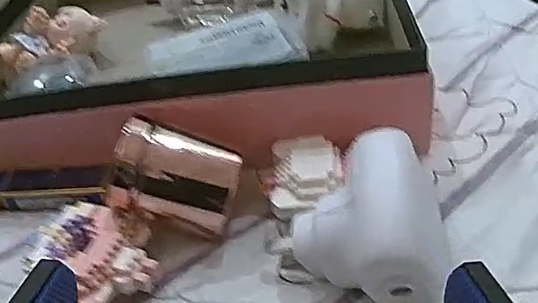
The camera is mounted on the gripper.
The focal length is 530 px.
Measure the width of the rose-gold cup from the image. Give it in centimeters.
Around 3.8 cm, I'd say.
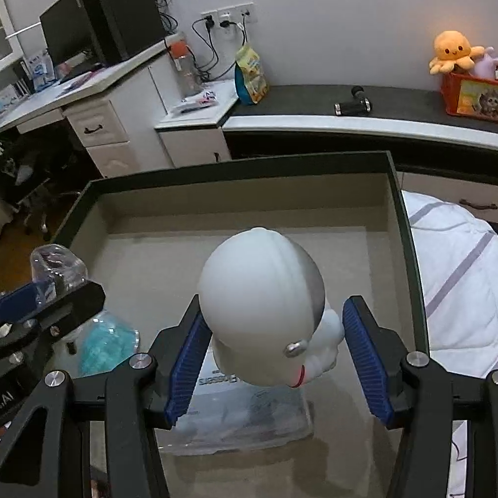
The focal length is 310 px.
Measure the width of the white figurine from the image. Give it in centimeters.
Around 4.0 cm, I'd say.
